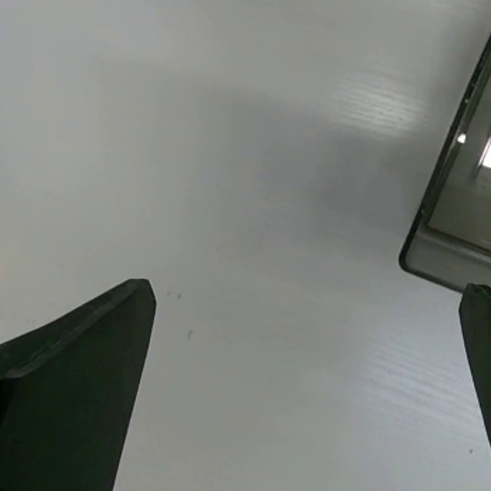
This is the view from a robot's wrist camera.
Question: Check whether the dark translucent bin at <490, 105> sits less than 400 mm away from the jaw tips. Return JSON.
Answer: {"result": true}

